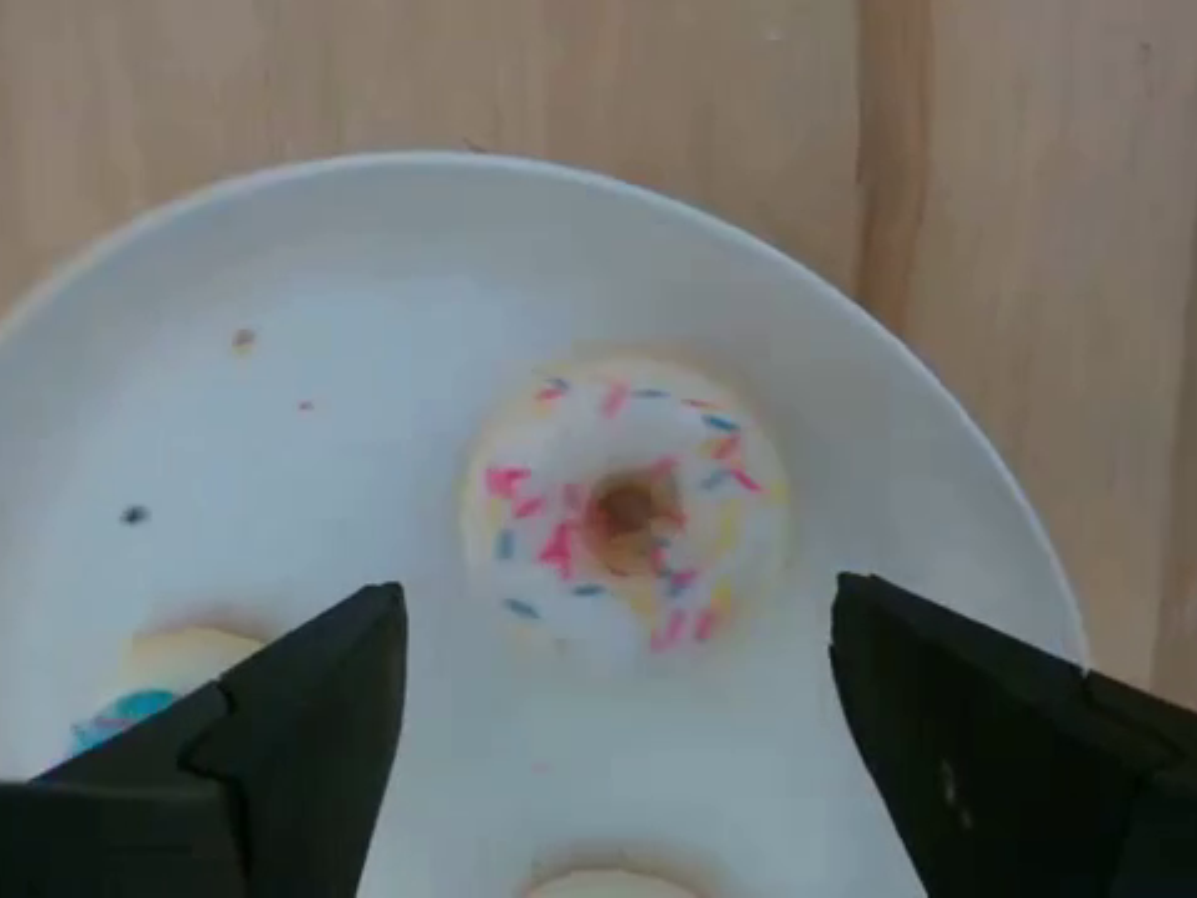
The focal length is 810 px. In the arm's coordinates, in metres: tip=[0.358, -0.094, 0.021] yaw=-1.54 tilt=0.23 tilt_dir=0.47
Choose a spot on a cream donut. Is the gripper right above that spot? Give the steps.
Cream donut: at (624, 520)
Spot straight below the gripper: (614, 556)
Offset right in the image ≈ 0.001 m
Offset up in the image ≈ 0.006 m
Image right, in the arm's axes = (cos(yaw), sin(yaw)) = (cos(-1.54), sin(-1.54)) = (0.031, -1.000)
Image up, in the arm's axes = (-sin(yaw), cos(yaw)) = (1.000, 0.031)
Move = offset right * image right + offset up * image up = 0.001 * (0.031, -1.000) + 0.006 * (1.000, 0.031) = (0.006, -0.001) m
Target = tip + move = (0.358, -0.094) + (0.006, -0.001) = (0.364, -0.095) m
Distance to move = sqrt(0.006^2 + (-0.001)^2) = 0.006 m
Lined up (within 0.02 m)? 0.006 < 0.02, so yes
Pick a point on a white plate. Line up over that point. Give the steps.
White plate: at (357, 325)
Spot straight below the gripper: (614, 556)
Offset right in the image ≈ -0.041 m
Offset up in the image ≈ 0.037 m
Image right, in the arm's axes = (cos(yaw), sin(yaw)) = (cos(-1.54), sin(-1.54)) = (0.031, -1.000)
Image up, in the arm's axes = (-sin(yaw), cos(yaw)) = (1.000, 0.031)
Move = offset right * image right + offset up * image up = -0.041 * (0.031, -1.000) + 0.037 * (1.000, 0.031) = (0.036, 0.042) m
Target = tip + move = (0.358, -0.094) + (0.036, 0.042) = (0.394, -0.052) m
Distance to move = sqrt(0.036^2 + 0.042^2) = 0.055 m
Lined up to begin with (within 0.02 m)? 0.055 >= 0.02, so no
